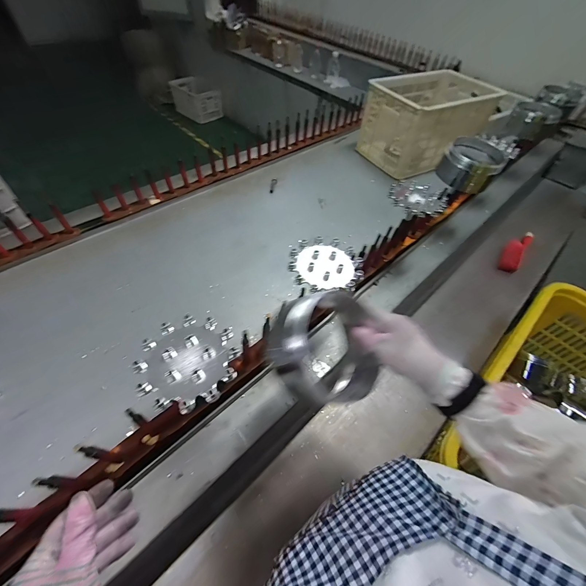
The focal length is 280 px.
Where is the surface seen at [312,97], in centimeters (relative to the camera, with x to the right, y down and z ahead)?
(15.1, -149.3, 213.0)

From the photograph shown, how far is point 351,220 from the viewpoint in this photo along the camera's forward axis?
952 mm

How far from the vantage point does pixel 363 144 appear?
1199 millimetres

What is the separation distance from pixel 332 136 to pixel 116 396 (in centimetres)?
130.9

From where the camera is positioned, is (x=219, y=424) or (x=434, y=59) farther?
(x=434, y=59)

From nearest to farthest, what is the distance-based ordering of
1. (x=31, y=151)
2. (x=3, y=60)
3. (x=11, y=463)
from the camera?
(x=11, y=463)
(x=3, y=60)
(x=31, y=151)

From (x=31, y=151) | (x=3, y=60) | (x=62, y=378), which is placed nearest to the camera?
(x=62, y=378)

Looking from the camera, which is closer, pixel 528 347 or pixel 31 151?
pixel 528 347

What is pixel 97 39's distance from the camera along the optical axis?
6.264 ft

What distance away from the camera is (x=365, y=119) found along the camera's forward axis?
113.5cm

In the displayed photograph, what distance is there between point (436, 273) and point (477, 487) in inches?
36.26

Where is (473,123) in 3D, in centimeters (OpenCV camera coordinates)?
(66.6, -62.5, 103.1)

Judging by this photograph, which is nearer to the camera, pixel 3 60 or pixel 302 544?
pixel 302 544

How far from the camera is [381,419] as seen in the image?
74.9 cm

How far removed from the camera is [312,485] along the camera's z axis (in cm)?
65.4

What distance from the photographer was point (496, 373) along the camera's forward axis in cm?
74.1

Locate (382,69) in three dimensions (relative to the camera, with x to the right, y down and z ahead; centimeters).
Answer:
(62.6, -156.8, 195.6)

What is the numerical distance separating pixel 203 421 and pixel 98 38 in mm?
2719

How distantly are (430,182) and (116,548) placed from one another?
937mm

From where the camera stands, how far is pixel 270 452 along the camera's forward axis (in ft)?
2.242

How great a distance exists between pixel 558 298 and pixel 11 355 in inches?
57.06

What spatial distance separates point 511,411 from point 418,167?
1047 millimetres

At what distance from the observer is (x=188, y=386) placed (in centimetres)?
41.0
